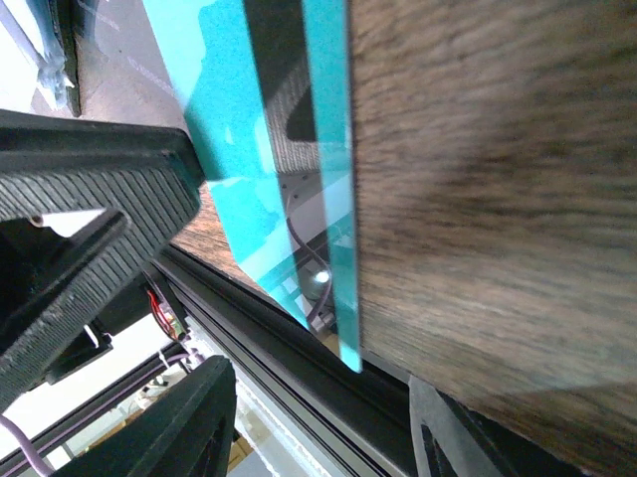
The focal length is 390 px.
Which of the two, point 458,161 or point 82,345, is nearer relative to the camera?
point 458,161

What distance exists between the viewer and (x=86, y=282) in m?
0.09

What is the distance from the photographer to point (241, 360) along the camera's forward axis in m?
0.24

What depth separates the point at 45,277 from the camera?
10.5 cm

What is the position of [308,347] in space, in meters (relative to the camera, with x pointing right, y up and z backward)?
(-0.003, -0.044, -0.157)

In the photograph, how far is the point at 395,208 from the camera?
0.05 m

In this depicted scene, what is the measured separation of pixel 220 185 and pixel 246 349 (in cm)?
13.5

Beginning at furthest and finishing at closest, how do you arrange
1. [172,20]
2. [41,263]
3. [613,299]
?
[41,263] > [172,20] > [613,299]

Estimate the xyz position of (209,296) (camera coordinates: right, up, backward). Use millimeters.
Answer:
(-66, -36, -240)

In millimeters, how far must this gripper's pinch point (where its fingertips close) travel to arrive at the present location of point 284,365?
67

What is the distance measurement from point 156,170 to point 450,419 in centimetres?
7.6

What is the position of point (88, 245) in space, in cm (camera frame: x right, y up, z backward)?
(-5.9, -0.2, -10.0)

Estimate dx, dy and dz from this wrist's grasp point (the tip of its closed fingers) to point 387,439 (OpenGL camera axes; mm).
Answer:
(19, -24, -17)

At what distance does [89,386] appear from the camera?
2.231 feet

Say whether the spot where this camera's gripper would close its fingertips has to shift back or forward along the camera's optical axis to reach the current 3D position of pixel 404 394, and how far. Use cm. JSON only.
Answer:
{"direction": "forward", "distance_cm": 2.6}

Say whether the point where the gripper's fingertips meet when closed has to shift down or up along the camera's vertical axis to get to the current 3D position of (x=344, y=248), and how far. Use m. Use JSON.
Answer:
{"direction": "up", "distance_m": 0.033}

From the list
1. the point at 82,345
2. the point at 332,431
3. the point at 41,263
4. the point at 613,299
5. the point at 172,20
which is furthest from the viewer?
the point at 82,345

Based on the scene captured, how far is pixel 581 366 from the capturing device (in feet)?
0.14

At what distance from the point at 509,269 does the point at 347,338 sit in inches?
1.96

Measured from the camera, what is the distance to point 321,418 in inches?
5.98

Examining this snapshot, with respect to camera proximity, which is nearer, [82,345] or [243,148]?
[243,148]

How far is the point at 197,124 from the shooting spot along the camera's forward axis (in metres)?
0.09

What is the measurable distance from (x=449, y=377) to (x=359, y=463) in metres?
0.09

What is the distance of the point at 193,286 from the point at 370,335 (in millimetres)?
203

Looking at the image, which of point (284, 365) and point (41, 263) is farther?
point (284, 365)

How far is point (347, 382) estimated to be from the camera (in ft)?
0.44

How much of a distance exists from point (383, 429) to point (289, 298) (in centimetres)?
5.1
